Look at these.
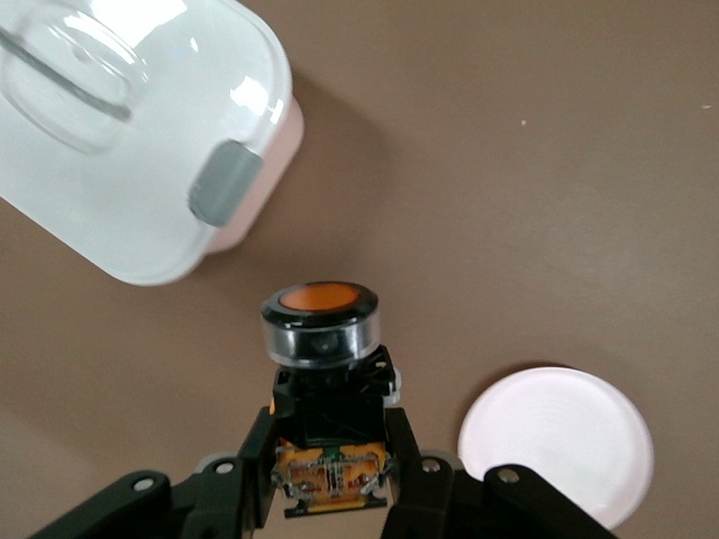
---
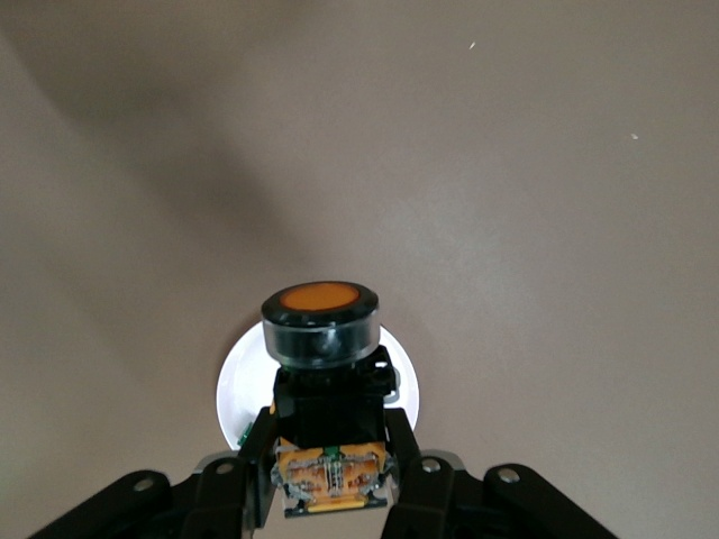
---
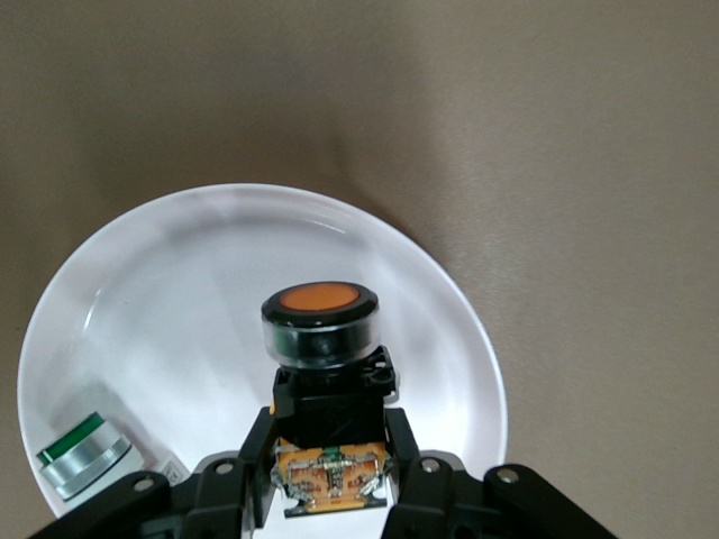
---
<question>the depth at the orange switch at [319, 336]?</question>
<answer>~0.120 metres</answer>
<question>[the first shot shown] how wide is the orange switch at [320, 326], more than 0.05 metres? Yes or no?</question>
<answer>no</answer>
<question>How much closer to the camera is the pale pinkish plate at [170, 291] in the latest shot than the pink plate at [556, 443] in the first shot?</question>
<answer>0.286 metres</answer>
